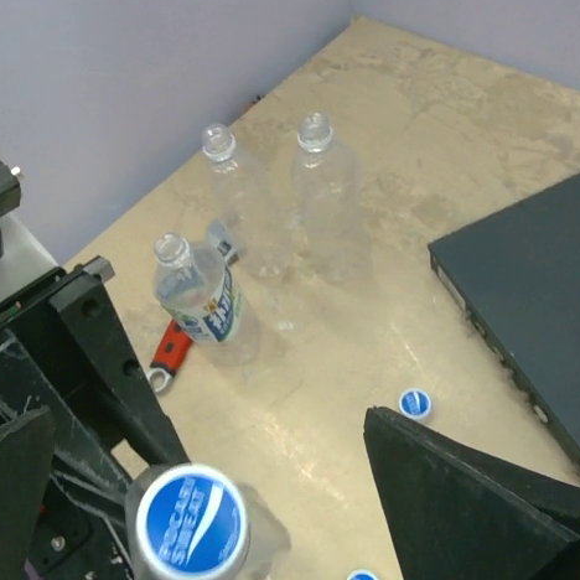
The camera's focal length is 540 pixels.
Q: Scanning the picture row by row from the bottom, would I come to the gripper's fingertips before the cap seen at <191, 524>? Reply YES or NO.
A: NO.
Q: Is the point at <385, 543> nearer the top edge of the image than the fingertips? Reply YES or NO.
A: NO.
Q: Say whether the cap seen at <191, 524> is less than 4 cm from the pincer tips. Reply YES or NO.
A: YES
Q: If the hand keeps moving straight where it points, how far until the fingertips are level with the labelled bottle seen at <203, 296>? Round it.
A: Along where the gripper points, the separation between its tips and the labelled bottle seen at <203, 296> is 28 cm.
